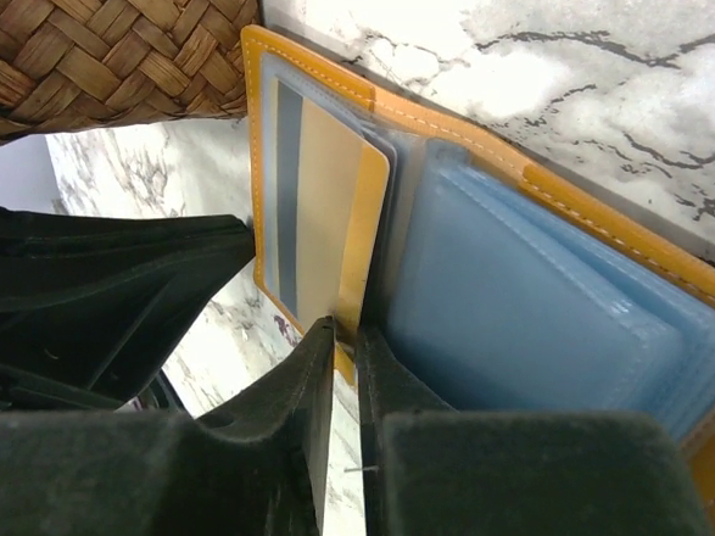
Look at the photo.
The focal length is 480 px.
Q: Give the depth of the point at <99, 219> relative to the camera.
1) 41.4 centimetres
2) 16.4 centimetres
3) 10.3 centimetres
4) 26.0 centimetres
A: 2)
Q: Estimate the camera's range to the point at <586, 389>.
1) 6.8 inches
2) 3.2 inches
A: 2)
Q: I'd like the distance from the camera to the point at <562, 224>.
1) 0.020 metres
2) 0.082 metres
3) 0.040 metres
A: 2)
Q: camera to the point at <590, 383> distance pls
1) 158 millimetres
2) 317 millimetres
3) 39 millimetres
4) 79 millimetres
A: 4)
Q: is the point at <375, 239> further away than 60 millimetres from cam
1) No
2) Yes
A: 2)
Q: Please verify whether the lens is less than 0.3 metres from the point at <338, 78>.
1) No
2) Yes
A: 2)
